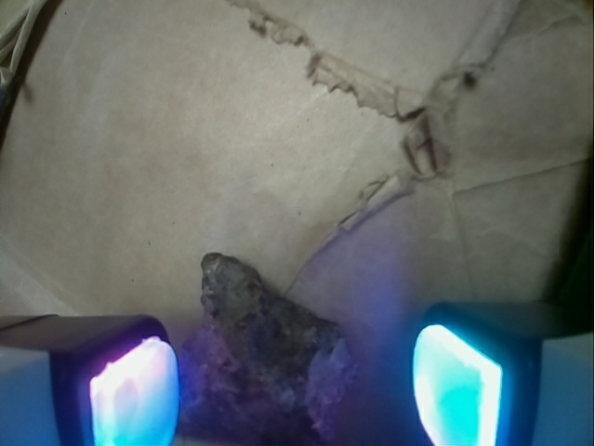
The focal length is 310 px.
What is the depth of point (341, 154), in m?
0.071
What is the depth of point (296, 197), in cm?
7.4
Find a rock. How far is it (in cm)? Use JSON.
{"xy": [267, 367], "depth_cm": 7.2}
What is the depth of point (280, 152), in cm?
7.3
